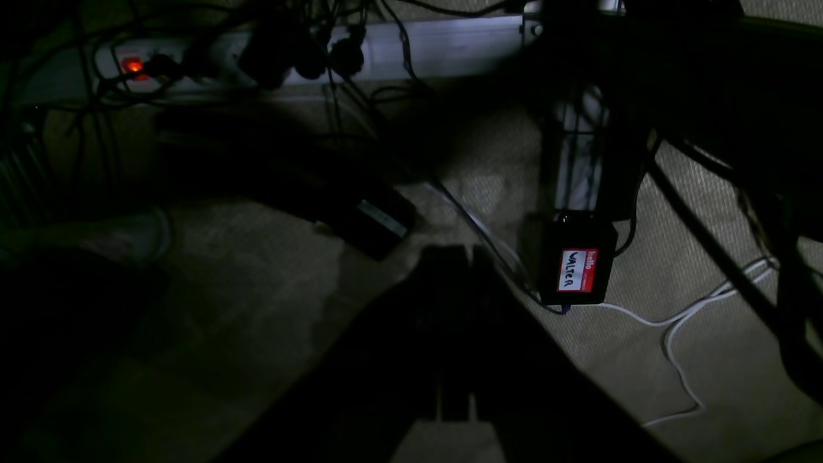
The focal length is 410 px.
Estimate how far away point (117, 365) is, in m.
0.792
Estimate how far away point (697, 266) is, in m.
0.686
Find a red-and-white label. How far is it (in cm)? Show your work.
Position in the image: (577, 277)
Opposite edges: (574, 292), (580, 248)
Apparent size = √((580 − 574)² + (292 − 248)²) = 44 px
Real size ≈ 6.7 cm
Distance from the camera = focal length × real size ÷ apparent size = 410 × 6.7 ÷ 44 = 62.4 cm
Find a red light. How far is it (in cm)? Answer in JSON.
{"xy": [131, 62], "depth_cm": 47.6}
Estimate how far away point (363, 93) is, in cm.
54.7
